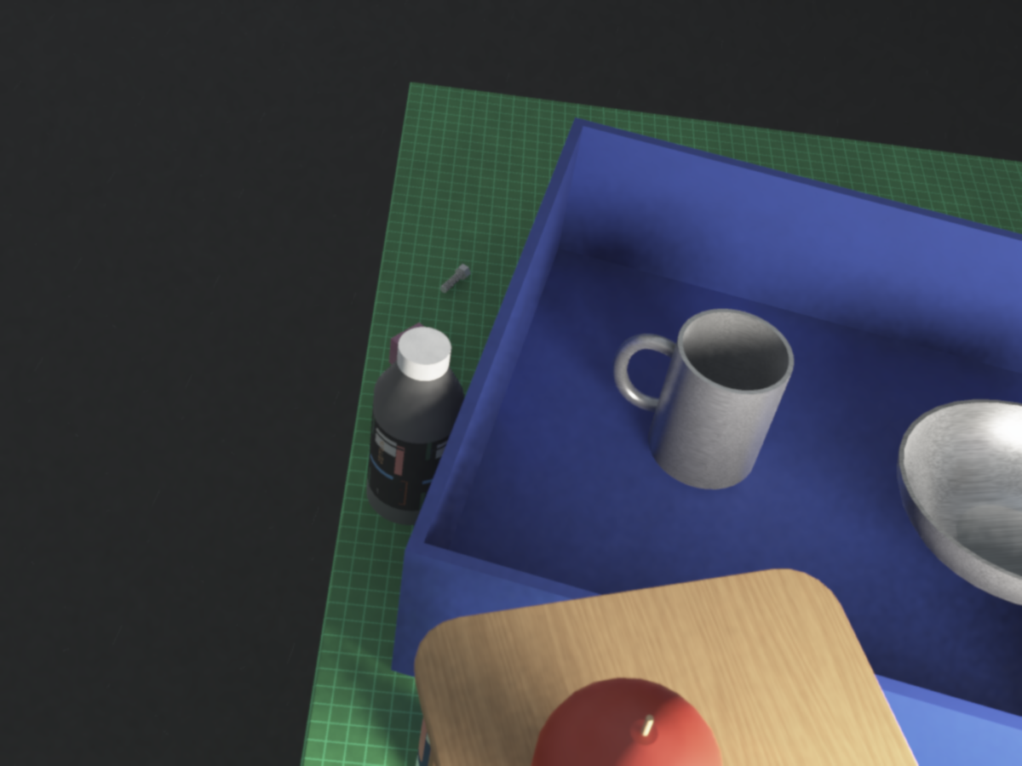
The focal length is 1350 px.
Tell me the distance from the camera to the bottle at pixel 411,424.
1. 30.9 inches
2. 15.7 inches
1
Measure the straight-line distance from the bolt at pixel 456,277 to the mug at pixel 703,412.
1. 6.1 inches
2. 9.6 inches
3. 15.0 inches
2
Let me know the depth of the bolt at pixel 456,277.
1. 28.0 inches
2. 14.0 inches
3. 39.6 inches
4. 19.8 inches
3
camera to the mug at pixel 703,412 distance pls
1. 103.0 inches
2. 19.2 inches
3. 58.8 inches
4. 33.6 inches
4
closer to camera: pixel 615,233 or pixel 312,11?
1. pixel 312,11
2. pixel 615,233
2
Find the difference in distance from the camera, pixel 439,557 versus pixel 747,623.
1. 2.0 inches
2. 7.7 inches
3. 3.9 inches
3
